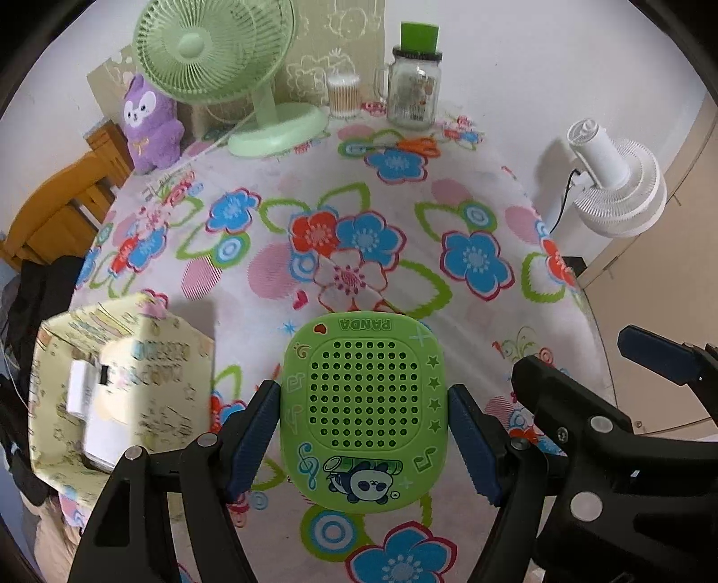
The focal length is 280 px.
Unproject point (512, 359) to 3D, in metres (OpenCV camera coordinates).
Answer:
(0.132, 0.041, 0.214)

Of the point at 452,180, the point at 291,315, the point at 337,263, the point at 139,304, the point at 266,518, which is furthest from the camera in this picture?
the point at 452,180

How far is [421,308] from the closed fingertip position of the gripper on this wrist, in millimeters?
124

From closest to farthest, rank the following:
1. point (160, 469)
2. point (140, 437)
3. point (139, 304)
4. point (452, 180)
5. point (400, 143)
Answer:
1. point (160, 469)
2. point (140, 437)
3. point (139, 304)
4. point (452, 180)
5. point (400, 143)

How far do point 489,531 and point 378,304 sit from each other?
8.74 inches

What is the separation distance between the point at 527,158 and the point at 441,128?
364 millimetres

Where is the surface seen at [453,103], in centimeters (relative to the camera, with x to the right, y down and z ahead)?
(18.9, -43.2, 42.5)

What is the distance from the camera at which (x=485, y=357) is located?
216mm

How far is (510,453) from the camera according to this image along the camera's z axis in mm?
67

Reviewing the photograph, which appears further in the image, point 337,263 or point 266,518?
point 337,263

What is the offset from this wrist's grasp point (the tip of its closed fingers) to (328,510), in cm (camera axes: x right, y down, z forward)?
(-2.5, 11.4, 3.8)

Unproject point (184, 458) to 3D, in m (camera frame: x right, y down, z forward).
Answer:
(-0.053, 0.044, 0.062)

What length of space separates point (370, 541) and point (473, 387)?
0.491 feet

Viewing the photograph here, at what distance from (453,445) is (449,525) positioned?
0.069 metres

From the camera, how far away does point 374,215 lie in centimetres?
28.2

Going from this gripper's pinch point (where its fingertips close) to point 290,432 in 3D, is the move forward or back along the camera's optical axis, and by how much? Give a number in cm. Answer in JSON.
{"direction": "back", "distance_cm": 2.4}

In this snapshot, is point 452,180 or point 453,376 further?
point 452,180

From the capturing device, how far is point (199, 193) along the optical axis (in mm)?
317

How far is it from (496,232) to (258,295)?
0.258 metres

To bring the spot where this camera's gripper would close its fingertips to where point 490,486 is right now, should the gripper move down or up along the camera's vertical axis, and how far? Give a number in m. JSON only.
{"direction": "down", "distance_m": 0.017}

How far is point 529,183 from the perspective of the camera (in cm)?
62.7

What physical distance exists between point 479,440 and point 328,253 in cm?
22.2

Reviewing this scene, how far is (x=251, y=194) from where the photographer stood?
1.000 ft

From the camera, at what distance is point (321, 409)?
0.360ft

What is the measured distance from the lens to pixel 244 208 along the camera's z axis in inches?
11.62

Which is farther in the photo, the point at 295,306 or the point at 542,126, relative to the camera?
the point at 542,126

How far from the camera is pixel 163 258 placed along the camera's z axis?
0.885ft
